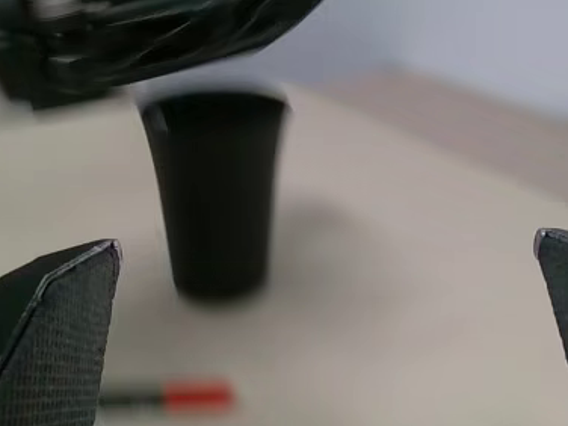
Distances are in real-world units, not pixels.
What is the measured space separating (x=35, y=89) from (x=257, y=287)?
200 mm

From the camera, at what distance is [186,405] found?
278 millimetres

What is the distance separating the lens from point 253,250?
0.335 meters

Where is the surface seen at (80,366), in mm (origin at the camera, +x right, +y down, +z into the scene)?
(-28, 21, 81)

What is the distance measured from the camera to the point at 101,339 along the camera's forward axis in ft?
0.300

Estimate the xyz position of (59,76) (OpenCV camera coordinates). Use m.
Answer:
(-0.067, -0.041, 0.176)

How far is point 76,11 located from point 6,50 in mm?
25

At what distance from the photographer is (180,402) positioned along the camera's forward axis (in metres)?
0.280

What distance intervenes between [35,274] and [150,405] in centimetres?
22.1

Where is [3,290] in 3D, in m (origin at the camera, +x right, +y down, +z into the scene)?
(-0.035, 0.010, 0.072)

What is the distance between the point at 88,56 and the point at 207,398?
0.174 meters

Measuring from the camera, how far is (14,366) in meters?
0.063

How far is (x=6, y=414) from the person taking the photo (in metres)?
0.061

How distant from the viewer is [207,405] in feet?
0.910

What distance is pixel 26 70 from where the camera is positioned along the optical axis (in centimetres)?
17.7

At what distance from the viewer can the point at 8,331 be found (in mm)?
65
